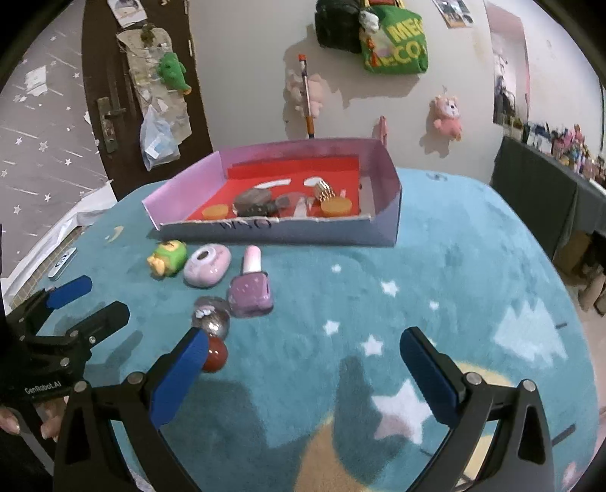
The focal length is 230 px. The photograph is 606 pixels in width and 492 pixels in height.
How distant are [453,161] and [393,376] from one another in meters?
1.40

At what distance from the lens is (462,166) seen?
1053 mm

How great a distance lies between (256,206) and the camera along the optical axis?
28.4cm

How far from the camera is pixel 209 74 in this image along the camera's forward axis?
0.97 m

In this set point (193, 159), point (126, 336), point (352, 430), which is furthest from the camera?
point (193, 159)

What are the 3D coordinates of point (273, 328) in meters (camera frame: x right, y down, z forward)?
(-0.023, 0.051, 0.173)

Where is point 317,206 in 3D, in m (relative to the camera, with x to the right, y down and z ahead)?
(0.019, -0.075, 0.305)

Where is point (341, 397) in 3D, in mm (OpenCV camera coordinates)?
(24, 85, 127)

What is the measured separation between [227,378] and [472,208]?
1.228ft

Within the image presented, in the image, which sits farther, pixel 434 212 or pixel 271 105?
pixel 271 105

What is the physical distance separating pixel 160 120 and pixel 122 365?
105.3cm

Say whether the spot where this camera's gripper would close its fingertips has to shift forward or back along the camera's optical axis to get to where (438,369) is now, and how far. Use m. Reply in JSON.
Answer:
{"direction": "back", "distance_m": 0.059}

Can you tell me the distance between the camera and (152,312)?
0.20 metres

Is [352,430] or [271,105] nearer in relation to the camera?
[352,430]

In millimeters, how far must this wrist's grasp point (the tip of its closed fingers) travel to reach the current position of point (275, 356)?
45

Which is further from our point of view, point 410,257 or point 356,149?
point 356,149

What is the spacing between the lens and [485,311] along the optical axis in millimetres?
151

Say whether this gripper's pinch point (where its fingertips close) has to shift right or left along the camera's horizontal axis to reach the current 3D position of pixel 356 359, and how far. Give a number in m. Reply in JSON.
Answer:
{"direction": "right", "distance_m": 0.035}

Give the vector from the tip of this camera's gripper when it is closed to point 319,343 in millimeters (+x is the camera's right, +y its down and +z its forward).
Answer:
(10, 21, 31)

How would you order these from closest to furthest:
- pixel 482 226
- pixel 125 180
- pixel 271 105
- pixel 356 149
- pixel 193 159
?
pixel 482 226, pixel 356 149, pixel 125 180, pixel 271 105, pixel 193 159

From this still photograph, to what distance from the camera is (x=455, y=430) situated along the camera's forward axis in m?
0.04

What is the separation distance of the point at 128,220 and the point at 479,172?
165.0 centimetres

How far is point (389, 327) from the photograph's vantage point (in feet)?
0.53

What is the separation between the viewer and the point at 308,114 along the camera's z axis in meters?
0.99

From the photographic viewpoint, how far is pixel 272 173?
1.334 ft

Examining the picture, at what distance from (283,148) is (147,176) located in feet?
2.85

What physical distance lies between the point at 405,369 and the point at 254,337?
0.11 m
